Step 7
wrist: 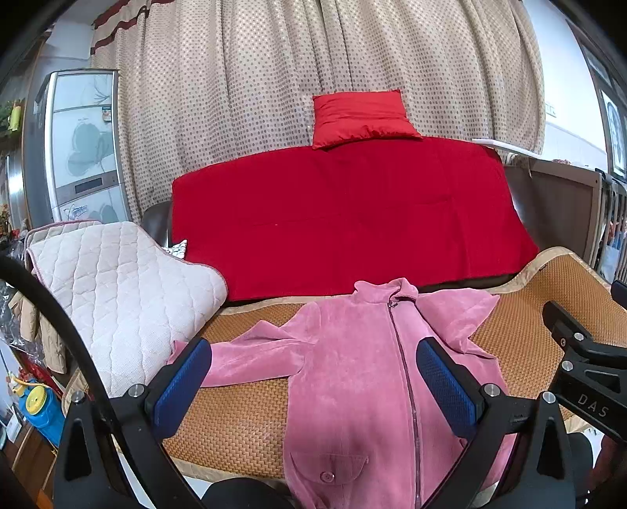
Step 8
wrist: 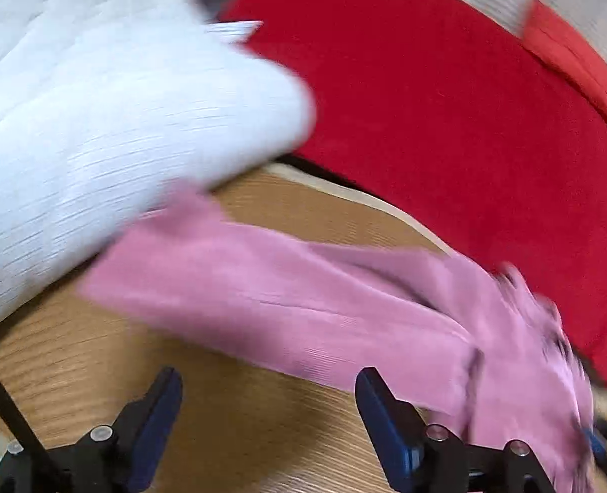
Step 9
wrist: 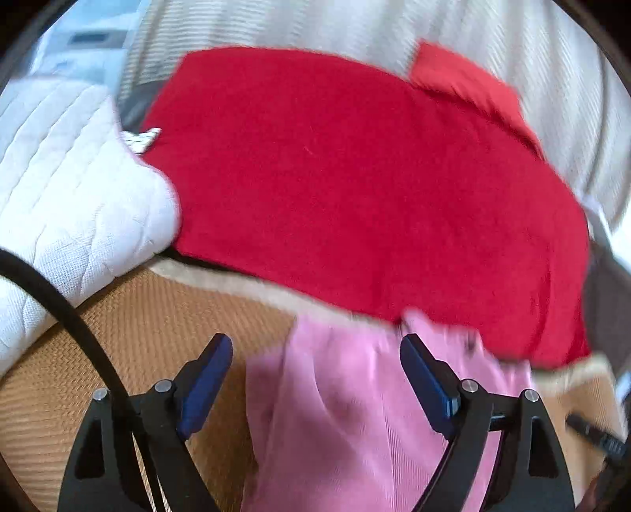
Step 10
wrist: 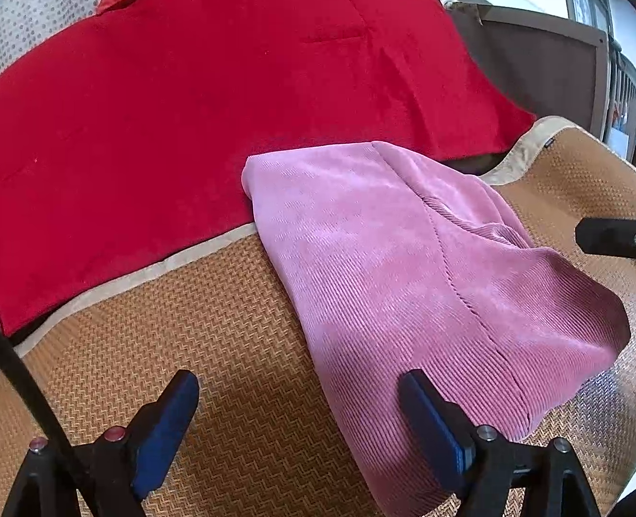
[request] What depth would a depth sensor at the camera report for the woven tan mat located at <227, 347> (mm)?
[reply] around 211 millimetres
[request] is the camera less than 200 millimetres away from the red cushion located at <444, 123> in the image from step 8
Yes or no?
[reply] no
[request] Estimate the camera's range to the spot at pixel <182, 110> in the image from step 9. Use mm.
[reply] around 430 millimetres
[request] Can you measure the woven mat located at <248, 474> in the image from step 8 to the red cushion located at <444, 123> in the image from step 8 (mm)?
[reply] around 553 millimetres
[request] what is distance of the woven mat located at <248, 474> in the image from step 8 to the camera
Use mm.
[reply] around 145 millimetres
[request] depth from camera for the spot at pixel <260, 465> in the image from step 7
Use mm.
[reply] around 257 millimetres
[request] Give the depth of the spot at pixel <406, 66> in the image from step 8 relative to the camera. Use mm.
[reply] around 472 millimetres
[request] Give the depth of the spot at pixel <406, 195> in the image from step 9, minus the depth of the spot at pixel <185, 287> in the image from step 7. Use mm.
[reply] -202 millimetres
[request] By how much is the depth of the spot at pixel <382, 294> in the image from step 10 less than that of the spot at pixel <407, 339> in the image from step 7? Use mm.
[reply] 217 millimetres
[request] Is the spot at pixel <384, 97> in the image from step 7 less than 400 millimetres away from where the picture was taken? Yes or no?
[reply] no
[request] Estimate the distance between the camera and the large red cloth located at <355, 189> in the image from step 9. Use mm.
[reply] around 401 millimetres
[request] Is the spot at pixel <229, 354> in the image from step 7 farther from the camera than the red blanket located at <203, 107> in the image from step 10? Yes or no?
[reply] yes
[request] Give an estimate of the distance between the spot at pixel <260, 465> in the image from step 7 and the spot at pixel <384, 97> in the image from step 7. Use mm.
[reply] around 1221 millimetres
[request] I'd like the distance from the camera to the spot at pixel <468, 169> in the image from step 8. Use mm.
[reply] around 461 millimetres
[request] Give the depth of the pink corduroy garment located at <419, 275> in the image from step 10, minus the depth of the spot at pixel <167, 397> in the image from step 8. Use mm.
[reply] 71 millimetres
